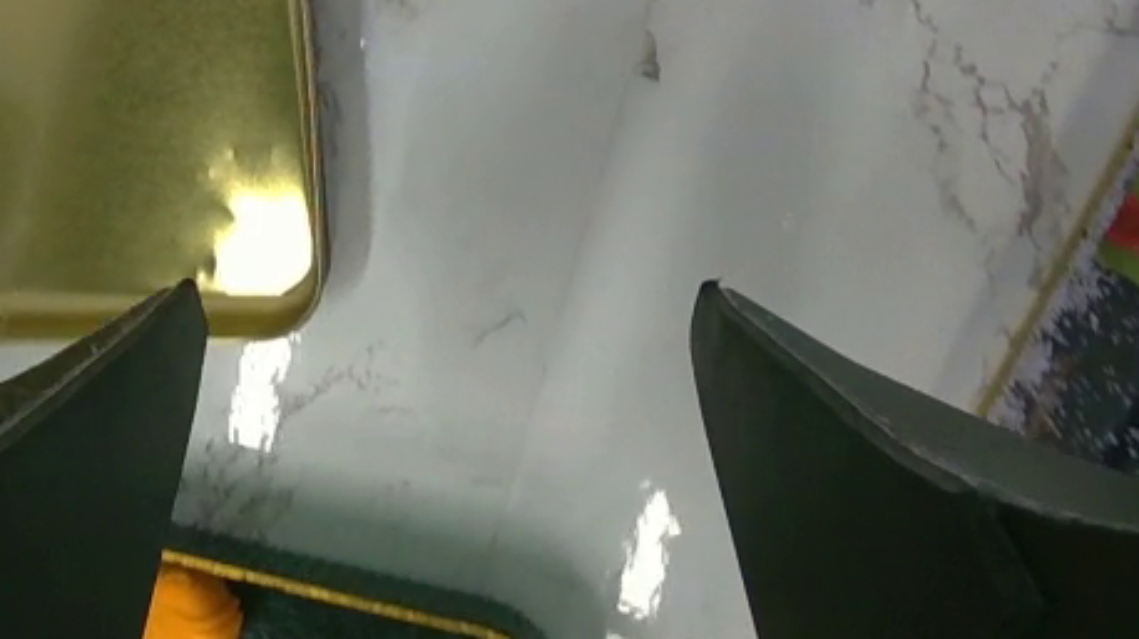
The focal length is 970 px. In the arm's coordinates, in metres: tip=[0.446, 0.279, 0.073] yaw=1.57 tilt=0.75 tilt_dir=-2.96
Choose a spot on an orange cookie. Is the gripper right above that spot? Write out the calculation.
Orange cookie: at (192, 625)
Going straight down, the gripper lands at: (491, 243)
Offset right in the image ≈ -0.063 m
Offset up in the image ≈ -0.083 m
Image right, in the arm's axes = (cos(yaw), sin(yaw)) = (cos(1.57), sin(1.57)) = (0.001, 1.000)
Image up, in the arm's axes = (-sin(yaw), cos(yaw)) = (-1.000, 0.001)
Move = offset right × image right + offset up × image up = -0.063 × (0.001, 1.000) + (-0.083) × (-1.000, 0.001) = (0.083, -0.063) m
Goal = tip + move = (0.446, 0.279) + (0.083, -0.063) = (0.529, 0.216) m
Distance to move = √(0.083² + (-0.063)²) = 0.104 m
Lined up (within 0.02 m)? 0.104 ≥ 0.02, so no
